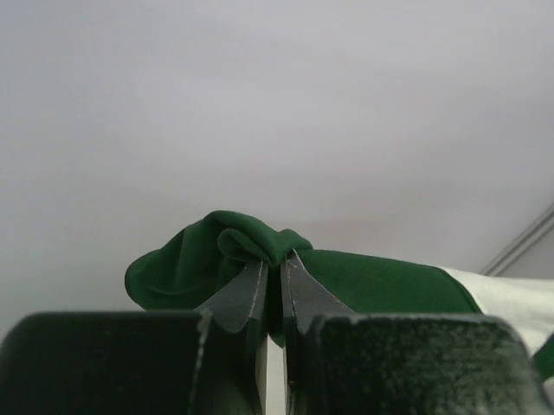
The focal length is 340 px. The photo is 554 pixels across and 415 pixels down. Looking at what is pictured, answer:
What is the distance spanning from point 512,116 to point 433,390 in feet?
1.88

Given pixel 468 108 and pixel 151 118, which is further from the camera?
pixel 468 108

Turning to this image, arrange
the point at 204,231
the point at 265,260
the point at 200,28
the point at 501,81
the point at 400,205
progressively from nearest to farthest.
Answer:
1. the point at 265,260
2. the point at 204,231
3. the point at 200,28
4. the point at 501,81
5. the point at 400,205

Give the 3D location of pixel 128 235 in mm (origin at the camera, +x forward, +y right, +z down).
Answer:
(418, -186, 28)

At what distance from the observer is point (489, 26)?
36.5 cm

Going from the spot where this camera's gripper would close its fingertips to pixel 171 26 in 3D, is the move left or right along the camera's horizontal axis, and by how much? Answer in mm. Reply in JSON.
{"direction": "left", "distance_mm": 85}

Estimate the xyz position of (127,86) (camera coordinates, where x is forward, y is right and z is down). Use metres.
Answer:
(0.294, -0.131, -0.110)

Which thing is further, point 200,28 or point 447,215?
point 447,215

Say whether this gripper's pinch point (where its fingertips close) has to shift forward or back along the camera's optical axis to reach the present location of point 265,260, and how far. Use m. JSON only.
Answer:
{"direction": "back", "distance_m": 0.030}

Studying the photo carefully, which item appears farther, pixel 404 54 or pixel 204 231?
pixel 404 54

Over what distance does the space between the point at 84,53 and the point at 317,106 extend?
0.22 m

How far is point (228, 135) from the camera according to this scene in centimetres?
35.9

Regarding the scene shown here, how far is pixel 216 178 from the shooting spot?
39.5 cm

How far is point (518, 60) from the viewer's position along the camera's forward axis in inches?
16.22

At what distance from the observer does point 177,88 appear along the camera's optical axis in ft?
1.01

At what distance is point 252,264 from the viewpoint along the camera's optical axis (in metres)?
0.12

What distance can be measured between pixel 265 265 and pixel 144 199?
310 millimetres

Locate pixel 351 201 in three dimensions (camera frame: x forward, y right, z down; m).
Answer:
(0.503, 0.107, -0.016)

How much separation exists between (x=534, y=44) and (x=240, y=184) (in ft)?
1.28

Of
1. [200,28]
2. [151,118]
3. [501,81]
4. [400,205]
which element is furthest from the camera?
[400,205]

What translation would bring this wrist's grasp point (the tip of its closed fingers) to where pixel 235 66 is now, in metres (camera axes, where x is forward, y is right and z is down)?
(0.161, -0.038, -0.152)

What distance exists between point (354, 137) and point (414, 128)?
8.6 centimetres

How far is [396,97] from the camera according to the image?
0.39 m

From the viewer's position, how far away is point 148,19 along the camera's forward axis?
0.26m

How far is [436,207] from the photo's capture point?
1.919ft

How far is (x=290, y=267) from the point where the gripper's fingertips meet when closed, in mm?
38

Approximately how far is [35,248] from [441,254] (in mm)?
723
